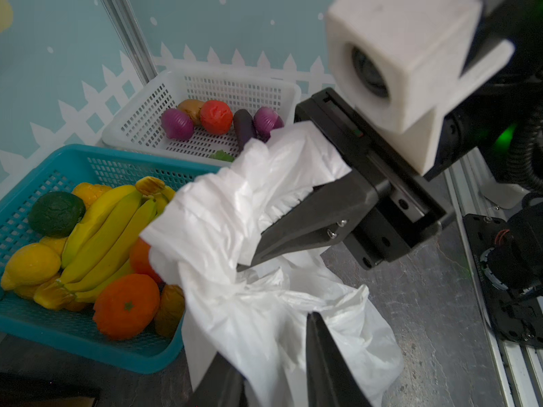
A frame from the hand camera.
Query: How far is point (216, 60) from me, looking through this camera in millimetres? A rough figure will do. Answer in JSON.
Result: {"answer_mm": 525}
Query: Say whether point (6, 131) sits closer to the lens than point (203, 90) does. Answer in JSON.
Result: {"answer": true}
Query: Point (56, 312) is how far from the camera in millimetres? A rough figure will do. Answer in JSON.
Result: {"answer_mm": 335}
